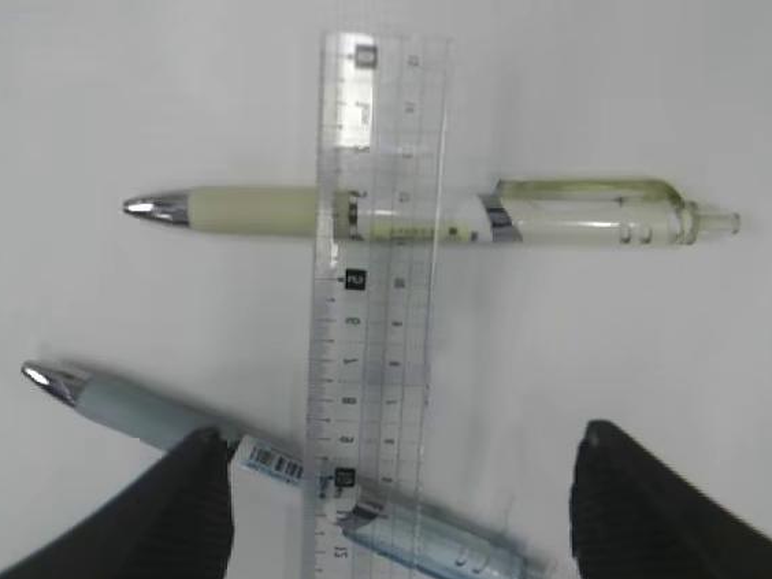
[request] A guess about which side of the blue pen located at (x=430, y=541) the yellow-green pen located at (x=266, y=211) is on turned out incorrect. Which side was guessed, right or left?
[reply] right
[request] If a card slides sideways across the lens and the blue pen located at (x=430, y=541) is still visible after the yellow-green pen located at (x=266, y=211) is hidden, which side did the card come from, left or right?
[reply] left
